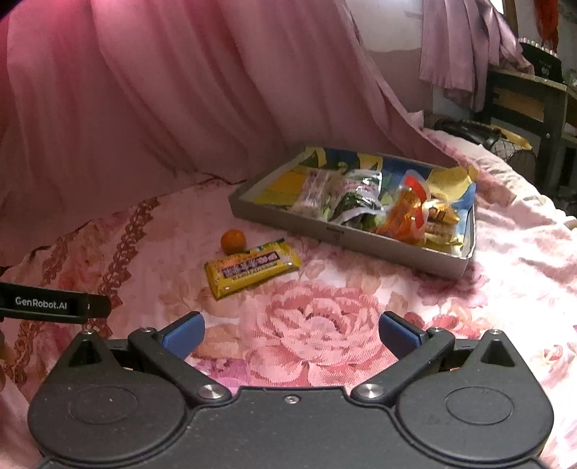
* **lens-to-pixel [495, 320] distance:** 22.3 centimeters
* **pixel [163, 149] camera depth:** 55.4 centimeters
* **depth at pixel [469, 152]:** 42.3 centimeters
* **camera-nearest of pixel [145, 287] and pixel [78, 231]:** pixel [145, 287]
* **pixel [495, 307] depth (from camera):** 23.6 centimeters
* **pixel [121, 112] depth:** 46.8 centimeters
